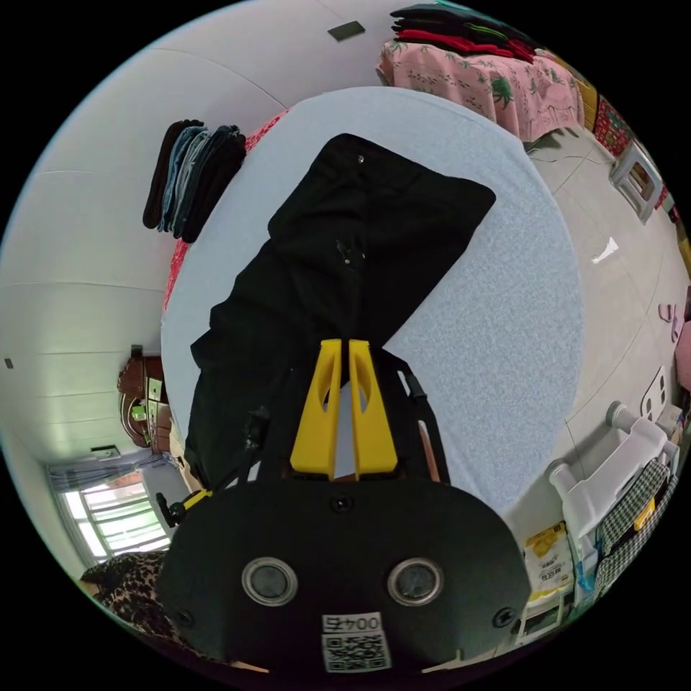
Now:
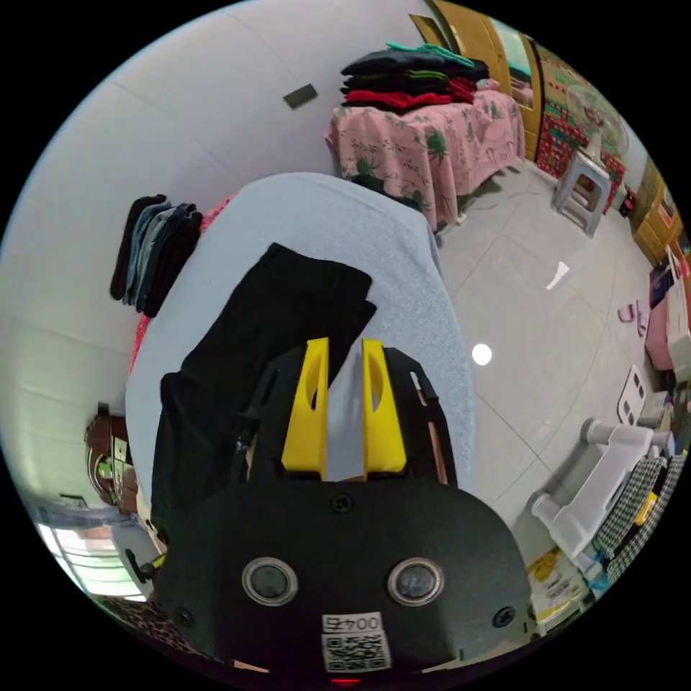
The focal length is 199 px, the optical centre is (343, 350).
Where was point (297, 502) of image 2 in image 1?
on the gripper
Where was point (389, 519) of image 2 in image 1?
on the gripper
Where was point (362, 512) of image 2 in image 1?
on the gripper
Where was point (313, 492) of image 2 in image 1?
on the gripper
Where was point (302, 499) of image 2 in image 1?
on the gripper
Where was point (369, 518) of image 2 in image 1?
on the gripper
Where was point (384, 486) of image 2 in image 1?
on the gripper
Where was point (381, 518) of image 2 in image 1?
on the gripper
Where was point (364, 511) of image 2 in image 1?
on the gripper
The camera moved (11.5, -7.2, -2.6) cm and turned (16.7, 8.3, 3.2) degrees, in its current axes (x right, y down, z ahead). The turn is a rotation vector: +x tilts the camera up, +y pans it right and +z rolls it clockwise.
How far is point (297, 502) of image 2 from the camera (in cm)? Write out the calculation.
Match in image 1: it moves with the camera, so can't triangulate
Depth: about 4.5 cm
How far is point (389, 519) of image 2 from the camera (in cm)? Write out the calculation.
Match in image 1: it moves with the camera, so can't triangulate
Depth: about 4.1 cm
